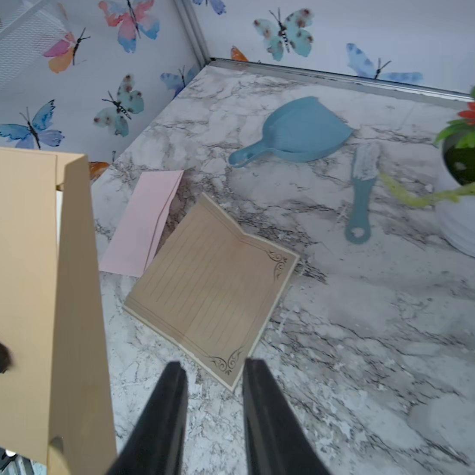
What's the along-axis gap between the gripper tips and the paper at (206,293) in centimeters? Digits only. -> 27.2
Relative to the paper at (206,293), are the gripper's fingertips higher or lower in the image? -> lower
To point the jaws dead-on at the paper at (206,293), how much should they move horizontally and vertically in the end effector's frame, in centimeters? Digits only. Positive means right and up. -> -0.3, -20.0
